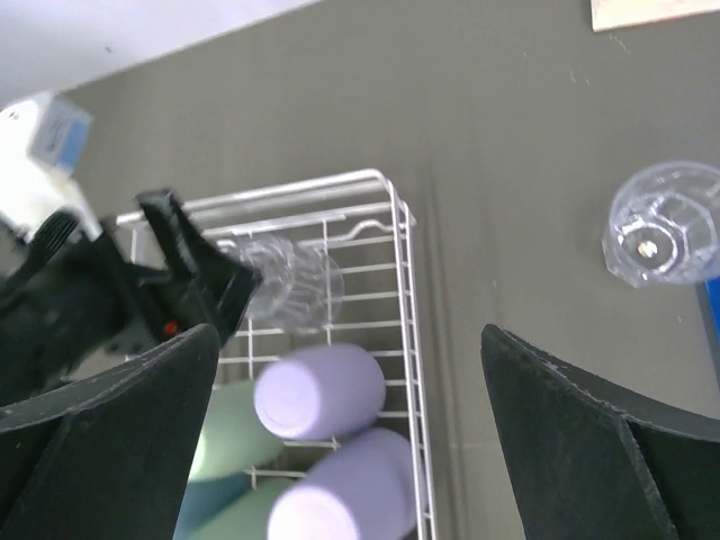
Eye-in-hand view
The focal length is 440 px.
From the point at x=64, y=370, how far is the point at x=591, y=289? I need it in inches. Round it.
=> 15
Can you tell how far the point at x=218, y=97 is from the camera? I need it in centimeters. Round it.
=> 56
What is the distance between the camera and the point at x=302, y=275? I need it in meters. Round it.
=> 0.35
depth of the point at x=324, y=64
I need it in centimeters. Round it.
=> 52
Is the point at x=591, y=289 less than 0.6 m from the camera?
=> Yes
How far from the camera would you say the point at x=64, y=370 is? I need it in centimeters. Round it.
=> 23
